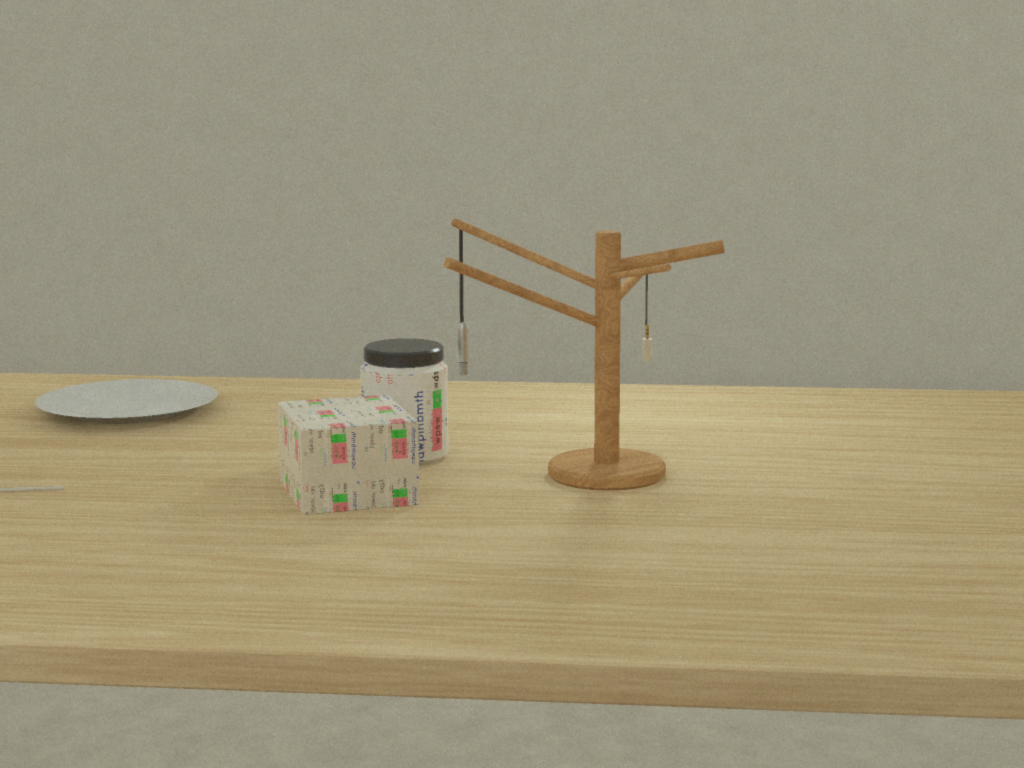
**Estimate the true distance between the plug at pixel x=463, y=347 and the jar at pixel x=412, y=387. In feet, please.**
0.3

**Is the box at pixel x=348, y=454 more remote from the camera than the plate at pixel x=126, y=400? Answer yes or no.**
No

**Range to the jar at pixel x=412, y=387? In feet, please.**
5.5

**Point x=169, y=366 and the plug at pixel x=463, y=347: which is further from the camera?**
point x=169, y=366

